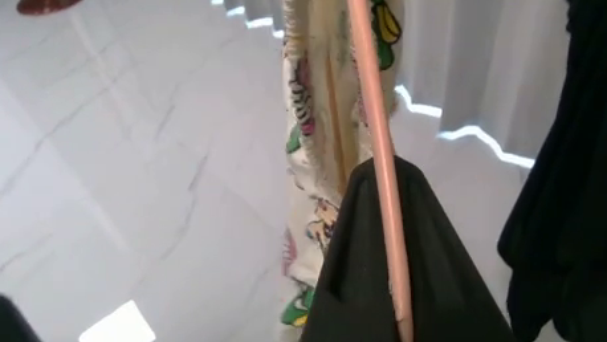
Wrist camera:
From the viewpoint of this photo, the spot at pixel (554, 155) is 552 millimeters away.
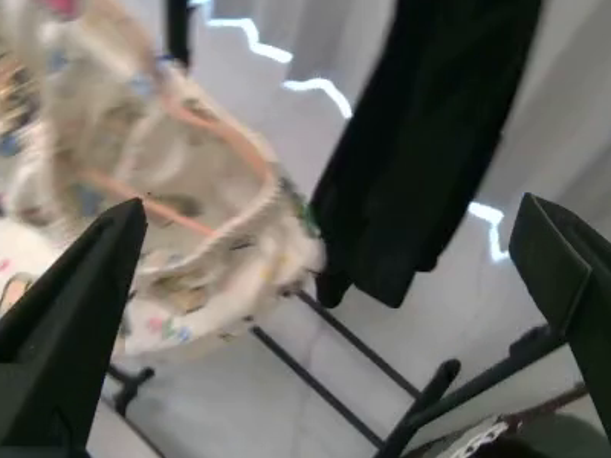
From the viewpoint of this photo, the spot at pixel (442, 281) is 1287 millimeters away.
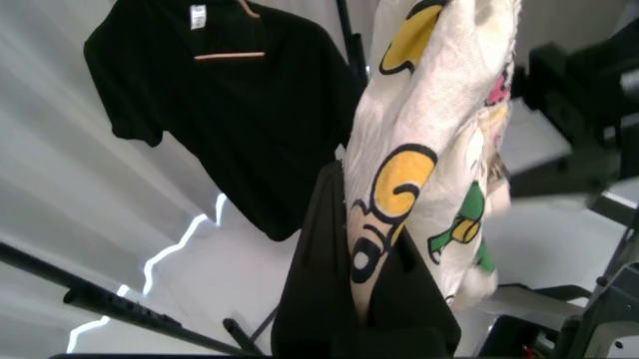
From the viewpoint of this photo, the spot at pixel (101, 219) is 1174 millimeters away.
